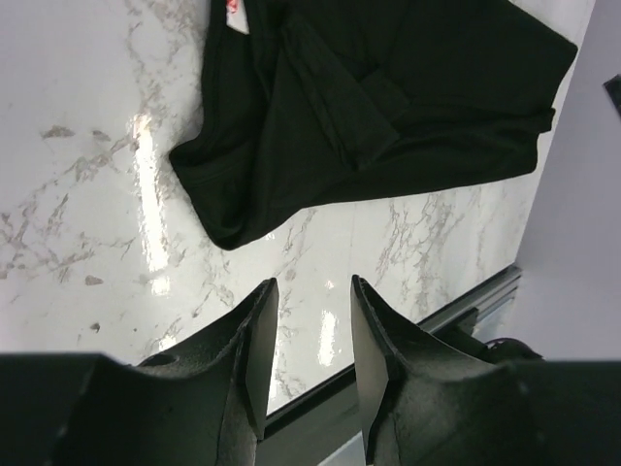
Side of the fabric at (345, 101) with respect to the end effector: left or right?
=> That's right.
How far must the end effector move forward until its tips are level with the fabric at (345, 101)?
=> Around 202 mm to go.
